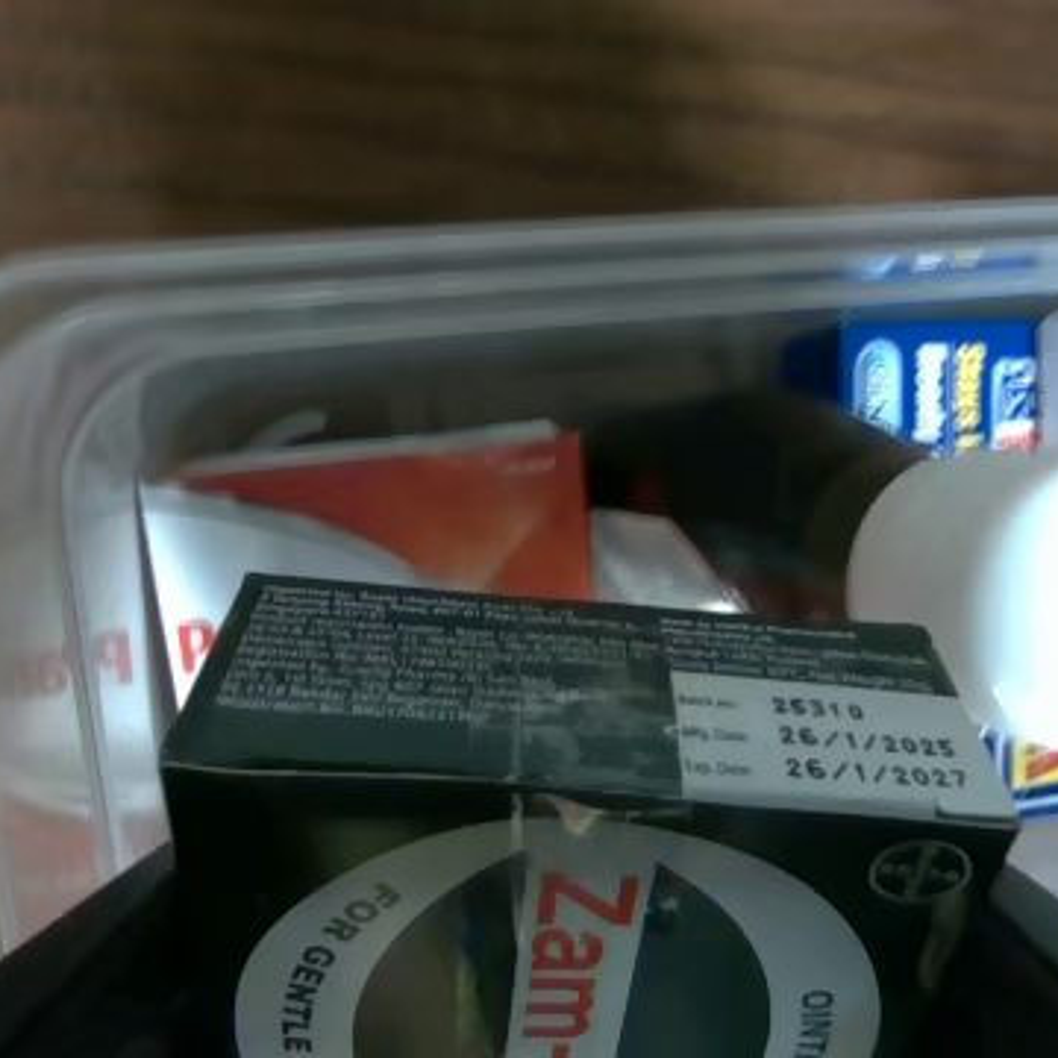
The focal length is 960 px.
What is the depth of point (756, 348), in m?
0.197
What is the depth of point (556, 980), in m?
0.075
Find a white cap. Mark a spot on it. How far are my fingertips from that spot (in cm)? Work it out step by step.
Where the fingertips would meet: pixel (527, 868), depth ≈ 9.5 cm
White cap: pixel (1024, 545), depth ≈ 8.7 cm
Forward = object depth - fingertip depth = 8.7 - 9.5 = -0.8 cm
Right of the fingertips ≈ 4.5 cm
Down from the fingertips ≈ -3.2 cm
Distance = sqrt(forward^2 + right^2 + down^2) = sqrt((-0.8)^2 + 4.5^2 + (-3.2)^2) = 5.6 cm
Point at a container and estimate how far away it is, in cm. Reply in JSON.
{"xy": [98, 365], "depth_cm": 17.0}
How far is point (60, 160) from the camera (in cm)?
16.4
